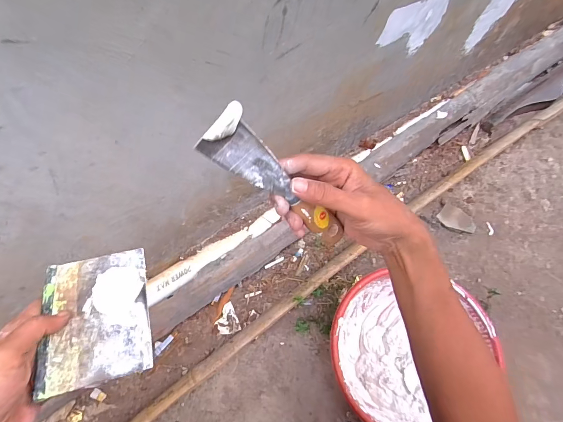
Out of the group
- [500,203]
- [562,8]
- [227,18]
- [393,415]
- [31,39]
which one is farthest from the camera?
[562,8]

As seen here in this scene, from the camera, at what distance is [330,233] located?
0.315m

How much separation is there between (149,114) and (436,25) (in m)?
0.463

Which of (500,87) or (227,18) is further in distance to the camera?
(500,87)

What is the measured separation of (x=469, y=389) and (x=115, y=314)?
1.064 feet

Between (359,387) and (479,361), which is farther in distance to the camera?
(359,387)

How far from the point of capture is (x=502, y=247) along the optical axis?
684 millimetres

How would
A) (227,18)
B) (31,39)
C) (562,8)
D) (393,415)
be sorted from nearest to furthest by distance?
(31,39)
(227,18)
(393,415)
(562,8)

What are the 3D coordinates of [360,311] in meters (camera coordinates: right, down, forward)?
(0.145, 0.187, 0.611)

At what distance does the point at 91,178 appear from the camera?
0.346 m

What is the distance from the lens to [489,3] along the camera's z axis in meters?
0.575

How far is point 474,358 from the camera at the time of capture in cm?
30.5

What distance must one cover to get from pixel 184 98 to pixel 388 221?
0.768 feet

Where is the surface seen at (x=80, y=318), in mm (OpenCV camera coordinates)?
(-179, 96, 282)

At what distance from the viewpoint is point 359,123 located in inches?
24.62

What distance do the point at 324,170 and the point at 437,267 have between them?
0.444ft

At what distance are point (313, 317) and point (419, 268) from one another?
35.6cm

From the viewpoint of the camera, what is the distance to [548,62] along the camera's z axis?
82.6cm

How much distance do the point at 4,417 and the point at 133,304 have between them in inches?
4.33

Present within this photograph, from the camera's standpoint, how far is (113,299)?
29.3cm

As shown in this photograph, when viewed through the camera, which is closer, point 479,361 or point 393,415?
point 479,361

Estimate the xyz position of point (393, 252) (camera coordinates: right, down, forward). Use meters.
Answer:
(0.103, 0.038, 0.305)

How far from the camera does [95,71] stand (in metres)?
0.262
